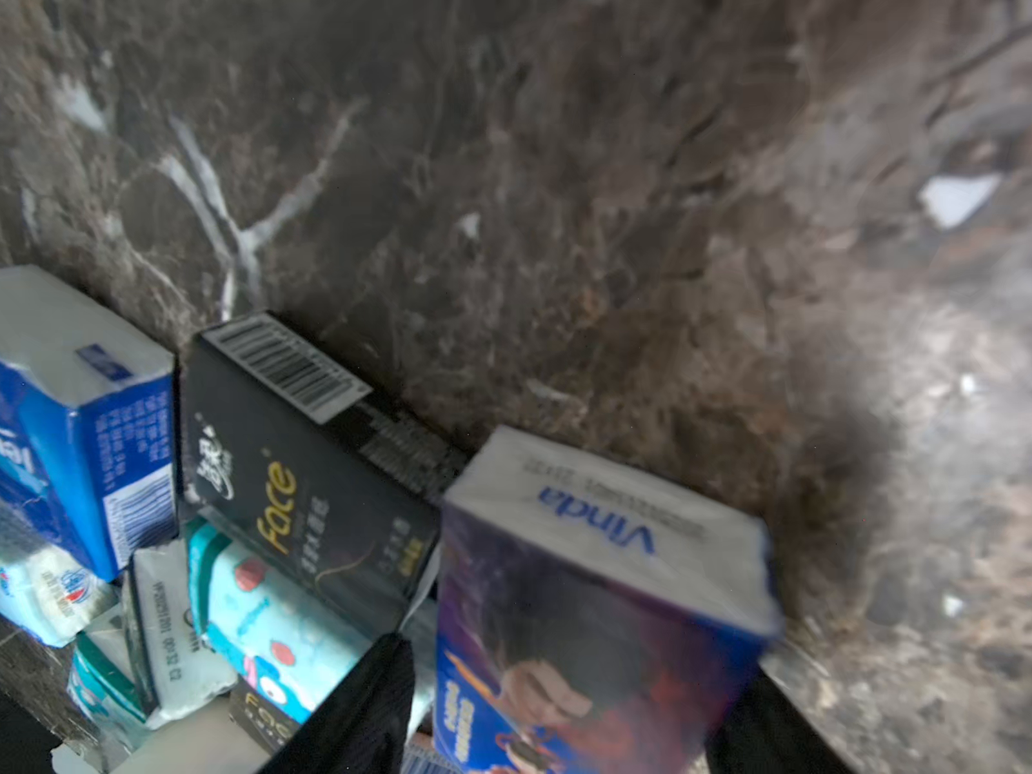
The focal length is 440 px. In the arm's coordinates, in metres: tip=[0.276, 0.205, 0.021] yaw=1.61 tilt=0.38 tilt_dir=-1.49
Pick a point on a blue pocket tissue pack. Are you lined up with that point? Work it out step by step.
Blue pocket tissue pack: pixel (56, 391)
Going straight down, the gripper lands at: (553, 643)
Error right in the picture ≈ -0.122 m
Error up in the picture ≈ 0.042 m
Picture right, in the arm's axes = (cos(yaw), sin(yaw)) = (cos(1.61), sin(1.61)) = (-0.039, 0.999)
Picture up, in the arm's axes = (-sin(yaw), cos(yaw)) = (-0.999, -0.039)
Move = error right × picture right + error up × picture up = -0.122 × (-0.039, 0.999) + 0.042 × (-0.999, -0.039) = (-0.037, -0.124) m
Target = tip + move = (0.276, 0.205) + (-0.037, -0.124) = (0.239, 0.081) m
Length of the move = √((-0.037)² + (-0.124)²) = 0.129 m
Lined up (within 0.02 m)? 0.129 ≥ 0.02, so no
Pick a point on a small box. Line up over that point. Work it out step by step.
Small box: pixel (322, 474)
Going straight down, the gripper lands at: (553, 643)
Error right in the picture ≈ -0.047 m
Error up in the picture ≈ 0.036 m
Picture right, in the arm's axes = (cos(yaw), sin(yaw)) = (cos(1.61), sin(1.61)) = (-0.039, 0.999)
Picture up, in the arm's axes = (-sin(yaw), cos(yaw)) = (-0.999, -0.039)
Move = error right × picture right + error up × picture up = -0.047 × (-0.039, 0.999) + 0.036 × (-0.999, -0.039) = (-0.034, -0.048) m
Target = tip + move = (0.276, 0.205) + (-0.034, -0.048) = (0.242, 0.157) m
Length of the move = √((-0.034)² + (-0.048)²) = 0.059 m
Lined up before moving (within 0.02 m)? 0.059 ≥ 0.02, so no
